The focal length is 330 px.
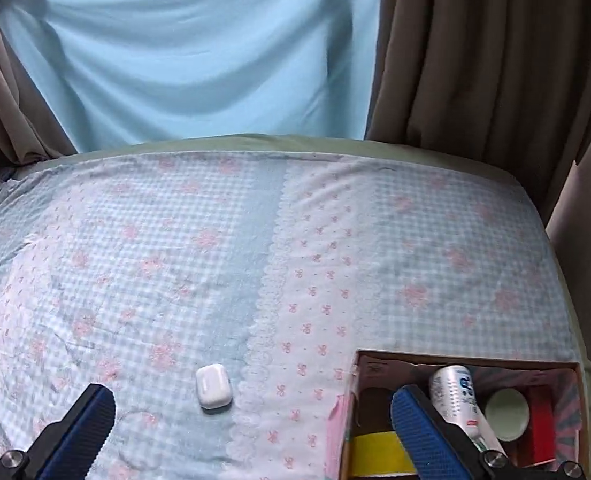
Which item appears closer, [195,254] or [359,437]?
[359,437]

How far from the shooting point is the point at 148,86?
0.921 m

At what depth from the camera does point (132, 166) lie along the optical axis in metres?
0.730

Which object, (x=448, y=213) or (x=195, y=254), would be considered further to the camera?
(x=448, y=213)

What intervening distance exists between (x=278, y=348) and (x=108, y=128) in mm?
1070

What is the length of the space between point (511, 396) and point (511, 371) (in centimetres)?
5.0

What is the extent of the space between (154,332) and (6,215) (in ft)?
2.291

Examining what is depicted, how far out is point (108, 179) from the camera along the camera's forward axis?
714mm

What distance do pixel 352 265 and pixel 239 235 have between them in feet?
0.650

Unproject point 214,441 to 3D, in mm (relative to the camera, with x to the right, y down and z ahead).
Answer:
(-96, 247, 341)

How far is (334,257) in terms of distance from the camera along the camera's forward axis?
0.527 metres

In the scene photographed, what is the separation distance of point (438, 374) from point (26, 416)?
59.2 cm

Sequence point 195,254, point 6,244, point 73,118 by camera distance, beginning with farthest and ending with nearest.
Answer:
point 73,118 → point 6,244 → point 195,254

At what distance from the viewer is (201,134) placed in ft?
3.437

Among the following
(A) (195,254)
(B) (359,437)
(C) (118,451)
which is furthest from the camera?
(A) (195,254)

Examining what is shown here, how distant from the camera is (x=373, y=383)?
371mm

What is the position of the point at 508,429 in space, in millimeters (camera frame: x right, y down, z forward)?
(275, 212, 290)

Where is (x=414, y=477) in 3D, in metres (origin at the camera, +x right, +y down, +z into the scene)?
(0.156, 0.273, 0.299)

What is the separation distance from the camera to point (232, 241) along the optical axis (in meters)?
0.558

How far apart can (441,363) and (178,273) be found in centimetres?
41.5

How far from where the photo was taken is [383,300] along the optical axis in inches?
18.54

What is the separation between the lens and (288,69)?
2.867ft
